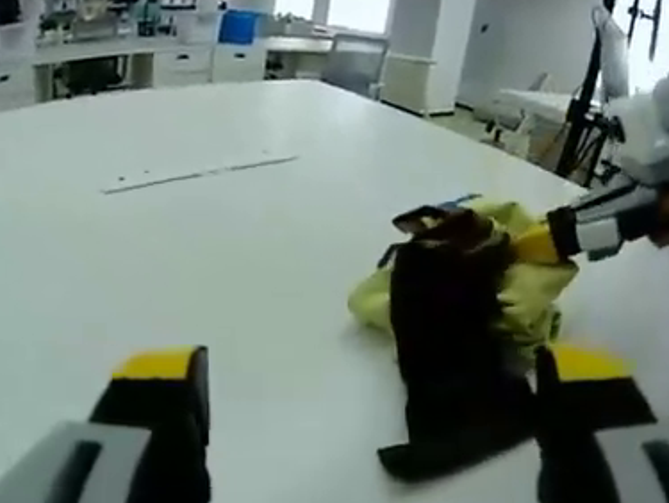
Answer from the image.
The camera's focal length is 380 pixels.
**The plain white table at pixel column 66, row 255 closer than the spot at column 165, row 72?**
Yes.

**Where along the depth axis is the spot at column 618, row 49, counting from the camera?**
59.1 centimetres.

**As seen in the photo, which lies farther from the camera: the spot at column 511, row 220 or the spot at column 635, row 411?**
The spot at column 511, row 220.

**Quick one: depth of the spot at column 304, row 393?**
23.4 centimetres.

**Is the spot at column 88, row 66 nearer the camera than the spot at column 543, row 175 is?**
No.

